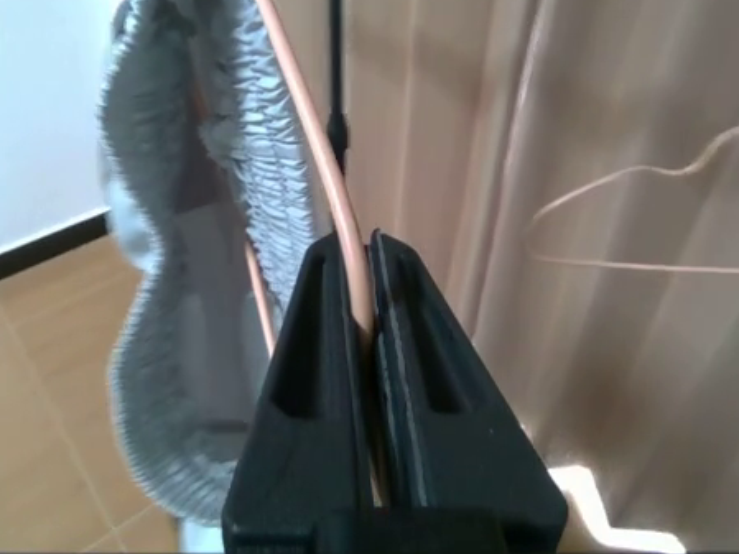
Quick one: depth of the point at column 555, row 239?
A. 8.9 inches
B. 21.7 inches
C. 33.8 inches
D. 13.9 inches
C
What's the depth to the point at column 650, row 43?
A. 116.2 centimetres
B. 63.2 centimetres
B
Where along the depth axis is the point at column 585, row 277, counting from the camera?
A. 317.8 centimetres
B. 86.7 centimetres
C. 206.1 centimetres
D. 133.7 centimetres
B
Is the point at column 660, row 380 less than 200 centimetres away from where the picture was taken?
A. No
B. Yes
B
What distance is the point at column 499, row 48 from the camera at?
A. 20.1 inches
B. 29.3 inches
B
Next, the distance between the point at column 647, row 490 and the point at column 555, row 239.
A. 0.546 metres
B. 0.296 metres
A
